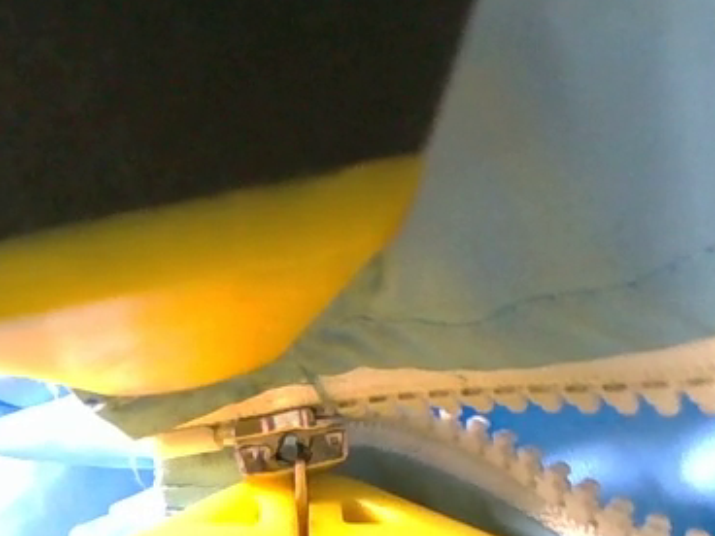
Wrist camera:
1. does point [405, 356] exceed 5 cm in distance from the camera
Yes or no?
Yes
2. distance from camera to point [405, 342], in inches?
3.3 in
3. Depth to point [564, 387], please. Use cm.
8.6 cm
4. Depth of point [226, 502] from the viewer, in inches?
3.2 in
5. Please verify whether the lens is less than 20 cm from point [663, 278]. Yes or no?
Yes
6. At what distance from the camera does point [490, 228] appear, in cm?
8.5 cm
